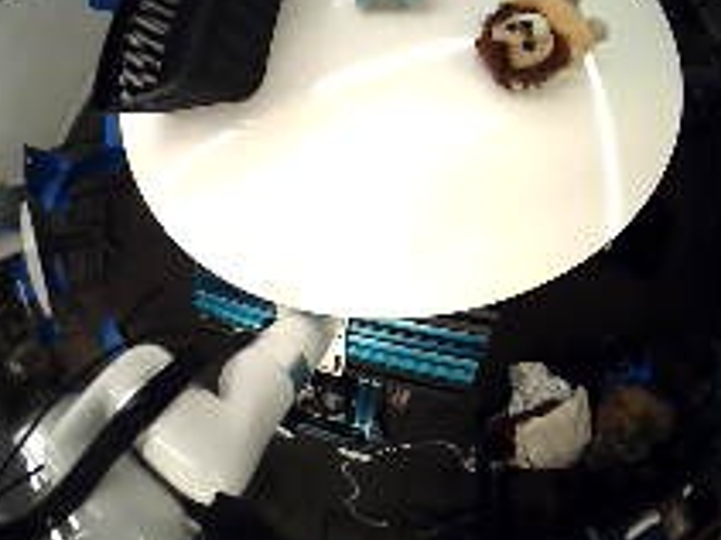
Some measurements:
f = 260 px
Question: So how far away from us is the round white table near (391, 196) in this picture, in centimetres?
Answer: 31

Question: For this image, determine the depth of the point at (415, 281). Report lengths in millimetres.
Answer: 330

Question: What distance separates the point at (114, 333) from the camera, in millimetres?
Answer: 1338

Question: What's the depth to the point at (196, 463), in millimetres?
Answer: 167

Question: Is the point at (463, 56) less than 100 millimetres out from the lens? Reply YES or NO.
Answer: NO

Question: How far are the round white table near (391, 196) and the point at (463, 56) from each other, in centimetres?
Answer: 19

